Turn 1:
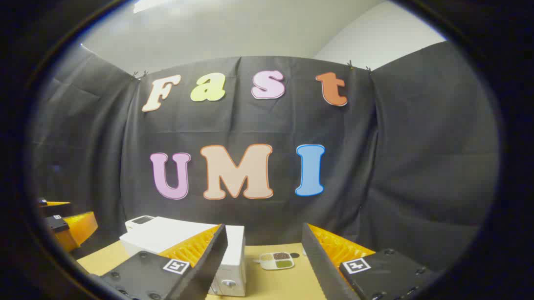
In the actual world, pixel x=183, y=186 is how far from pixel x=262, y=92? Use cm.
76.1 centimeters
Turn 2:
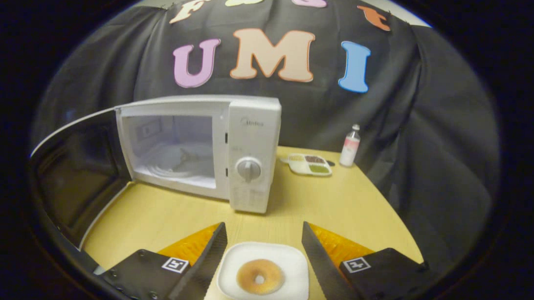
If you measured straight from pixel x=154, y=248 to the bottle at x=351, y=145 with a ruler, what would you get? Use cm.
72.0 centimeters
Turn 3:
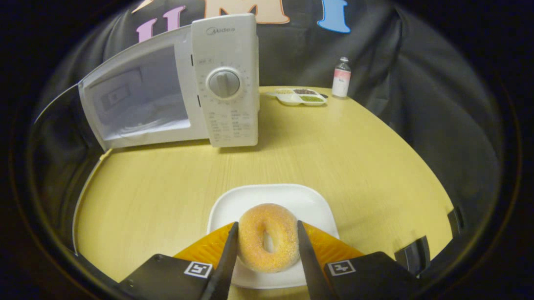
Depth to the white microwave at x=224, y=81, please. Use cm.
17.9 centimeters
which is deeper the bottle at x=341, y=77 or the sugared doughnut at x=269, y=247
the bottle
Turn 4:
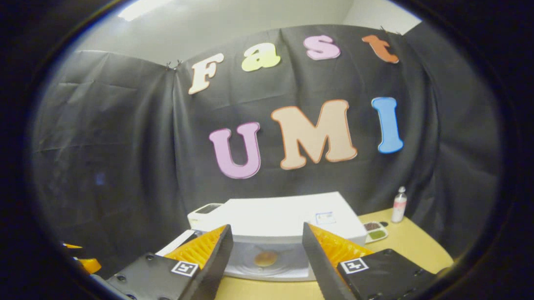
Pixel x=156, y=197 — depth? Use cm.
84.3 centimeters
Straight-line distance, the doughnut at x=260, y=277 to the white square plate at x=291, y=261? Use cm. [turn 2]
6.5 centimeters
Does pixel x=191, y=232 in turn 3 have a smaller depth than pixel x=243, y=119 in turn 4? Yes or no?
yes
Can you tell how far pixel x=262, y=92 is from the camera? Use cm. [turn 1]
87.0 centimeters
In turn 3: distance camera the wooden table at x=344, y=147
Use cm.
29.0 centimeters
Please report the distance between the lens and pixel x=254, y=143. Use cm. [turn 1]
82.5 centimeters
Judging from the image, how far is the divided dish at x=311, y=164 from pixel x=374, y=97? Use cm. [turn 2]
53.5 centimeters
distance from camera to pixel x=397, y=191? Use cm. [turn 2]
68.7 centimeters
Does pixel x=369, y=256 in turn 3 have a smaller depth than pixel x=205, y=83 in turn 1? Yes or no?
yes
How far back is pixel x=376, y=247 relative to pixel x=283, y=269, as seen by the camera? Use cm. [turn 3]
2.6 centimeters
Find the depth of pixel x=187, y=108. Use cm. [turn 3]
24.2 centimeters
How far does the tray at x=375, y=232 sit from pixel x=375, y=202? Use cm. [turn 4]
23.3 centimeters
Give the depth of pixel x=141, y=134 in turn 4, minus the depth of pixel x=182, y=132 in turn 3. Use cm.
55.2 centimeters
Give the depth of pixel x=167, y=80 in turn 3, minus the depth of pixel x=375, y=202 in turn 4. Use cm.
-28.7 centimeters
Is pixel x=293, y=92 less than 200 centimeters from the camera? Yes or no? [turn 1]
yes
